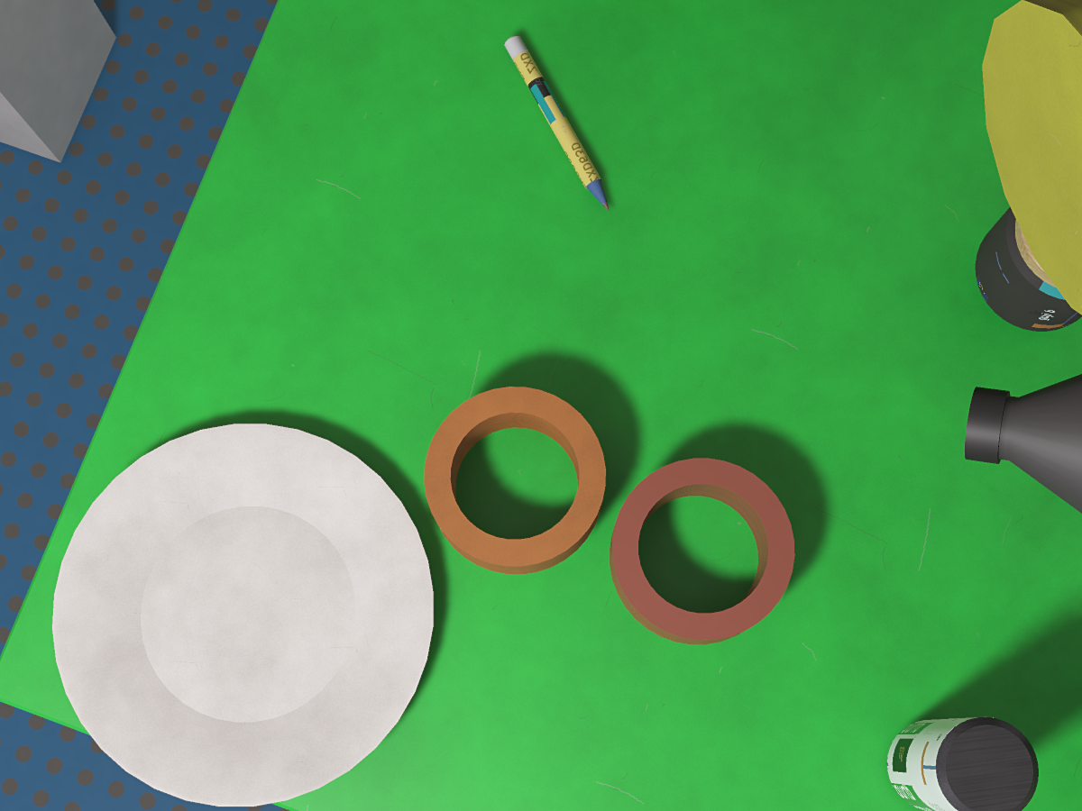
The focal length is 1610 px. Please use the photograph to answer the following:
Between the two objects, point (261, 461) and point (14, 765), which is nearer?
point (261, 461)

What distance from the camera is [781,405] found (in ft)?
3.305

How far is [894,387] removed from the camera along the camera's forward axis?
3.310 ft

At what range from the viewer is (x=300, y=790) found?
0.942m

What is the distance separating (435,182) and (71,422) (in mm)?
1011

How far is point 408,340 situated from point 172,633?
0.231 m

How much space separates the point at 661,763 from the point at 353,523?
23.5cm

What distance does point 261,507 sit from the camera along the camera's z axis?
993mm

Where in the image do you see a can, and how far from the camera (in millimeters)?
[963, 765], 831 millimeters

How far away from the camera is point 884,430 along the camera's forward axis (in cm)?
100.4

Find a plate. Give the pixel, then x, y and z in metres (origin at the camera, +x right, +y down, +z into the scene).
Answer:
[242,615], at (-0.181, 0.127, 0.980)

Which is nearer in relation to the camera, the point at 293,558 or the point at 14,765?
the point at 293,558

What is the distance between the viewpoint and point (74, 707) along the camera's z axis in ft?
3.127

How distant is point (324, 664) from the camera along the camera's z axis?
0.973 metres

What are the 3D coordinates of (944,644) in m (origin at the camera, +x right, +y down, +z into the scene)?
(0.244, 0.145, 0.977)

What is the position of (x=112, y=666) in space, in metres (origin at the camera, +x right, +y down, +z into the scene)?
(-0.257, 0.156, 0.967)

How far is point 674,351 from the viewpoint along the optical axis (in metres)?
1.015

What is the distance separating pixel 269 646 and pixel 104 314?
1.057m
